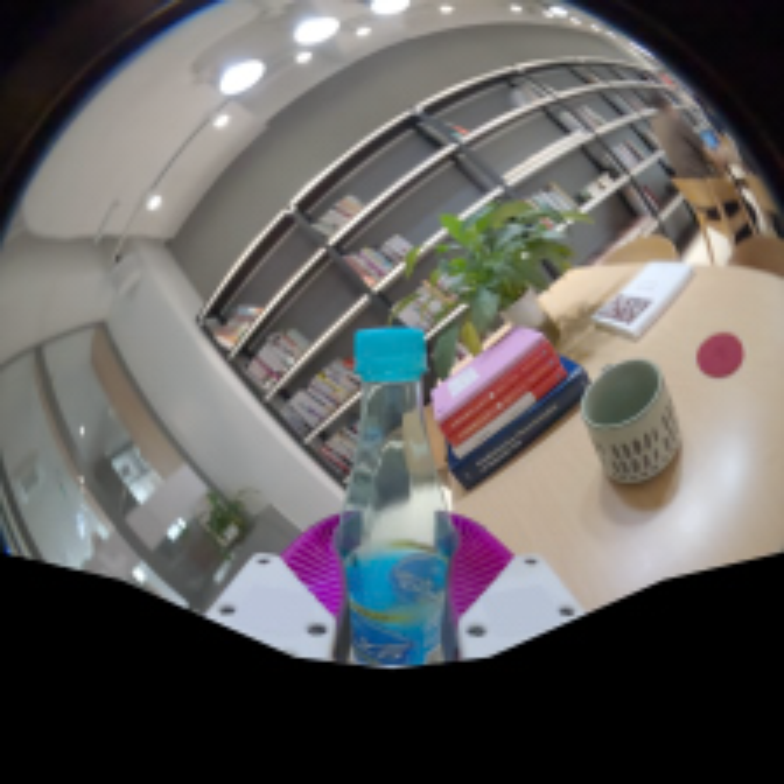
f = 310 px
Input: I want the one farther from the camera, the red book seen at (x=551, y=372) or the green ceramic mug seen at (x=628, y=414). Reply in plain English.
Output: The red book is deeper.
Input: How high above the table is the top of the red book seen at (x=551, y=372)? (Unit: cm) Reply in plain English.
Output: It reaches 8.6 centimeters.
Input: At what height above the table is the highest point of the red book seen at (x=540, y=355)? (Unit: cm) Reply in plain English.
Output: Its top is 10.6 centimeters up.
